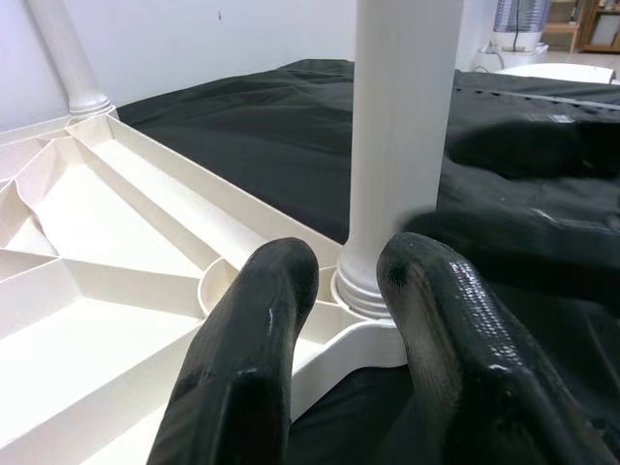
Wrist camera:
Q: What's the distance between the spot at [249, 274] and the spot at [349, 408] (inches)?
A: 4.0 inches.
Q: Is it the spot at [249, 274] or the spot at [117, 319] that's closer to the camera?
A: The spot at [249, 274].
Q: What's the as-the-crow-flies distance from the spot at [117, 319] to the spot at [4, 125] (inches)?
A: 15.7 inches.
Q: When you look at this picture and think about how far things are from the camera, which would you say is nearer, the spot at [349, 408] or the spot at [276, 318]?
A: The spot at [276, 318].
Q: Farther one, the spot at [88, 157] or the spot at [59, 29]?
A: The spot at [59, 29].
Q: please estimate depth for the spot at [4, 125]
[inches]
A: 17.9 inches.
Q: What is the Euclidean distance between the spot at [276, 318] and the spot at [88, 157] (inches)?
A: 15.5 inches.
